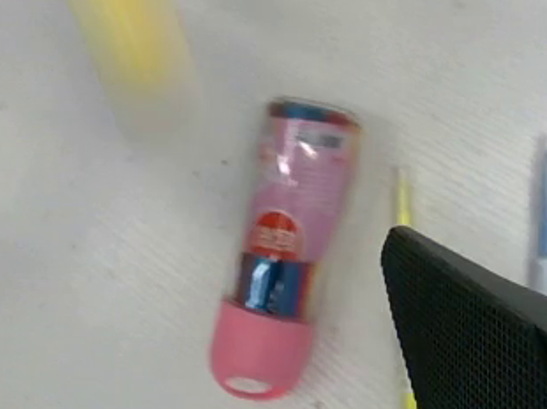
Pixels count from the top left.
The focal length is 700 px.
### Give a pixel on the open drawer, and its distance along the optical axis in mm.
I can't find the open drawer in this picture.

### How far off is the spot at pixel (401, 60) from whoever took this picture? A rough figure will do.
333 mm

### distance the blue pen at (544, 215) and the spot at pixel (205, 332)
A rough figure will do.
163 mm

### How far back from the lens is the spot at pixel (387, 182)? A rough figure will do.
331 mm

